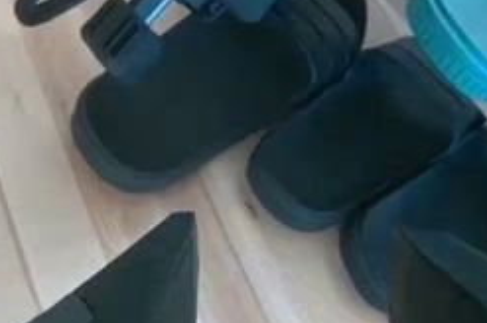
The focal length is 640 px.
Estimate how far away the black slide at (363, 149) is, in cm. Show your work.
Actual size ≈ 8.0 cm
Endpoints: (320, 97), (395, 187)
Size in pixels = √((395 − 320)² + (187 − 97)²) = 117 px
Distance = focal length × actual size ÷ size in pixels = 640 × 8.0 ÷ 117 = 43.8 cm
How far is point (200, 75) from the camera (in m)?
0.432
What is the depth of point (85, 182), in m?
0.404
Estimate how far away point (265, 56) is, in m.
0.456
